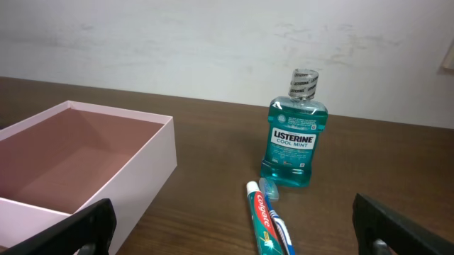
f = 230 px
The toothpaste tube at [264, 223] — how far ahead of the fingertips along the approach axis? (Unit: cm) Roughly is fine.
13

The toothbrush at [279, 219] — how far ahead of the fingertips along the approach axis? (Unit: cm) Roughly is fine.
14

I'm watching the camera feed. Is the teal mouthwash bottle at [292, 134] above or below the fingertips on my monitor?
above

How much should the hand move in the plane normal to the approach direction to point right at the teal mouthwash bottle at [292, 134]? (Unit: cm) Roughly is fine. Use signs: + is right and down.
9, 7

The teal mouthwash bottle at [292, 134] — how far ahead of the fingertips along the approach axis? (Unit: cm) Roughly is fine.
21

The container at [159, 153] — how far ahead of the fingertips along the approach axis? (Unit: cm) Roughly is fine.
20

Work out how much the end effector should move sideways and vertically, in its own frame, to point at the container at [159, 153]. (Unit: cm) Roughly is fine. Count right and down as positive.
-9, 9

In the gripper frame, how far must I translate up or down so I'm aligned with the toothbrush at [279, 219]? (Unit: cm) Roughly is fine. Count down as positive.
15

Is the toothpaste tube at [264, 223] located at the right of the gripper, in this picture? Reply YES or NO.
YES

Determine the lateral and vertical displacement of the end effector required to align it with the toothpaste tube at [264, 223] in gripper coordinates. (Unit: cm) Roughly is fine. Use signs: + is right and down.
5, 15

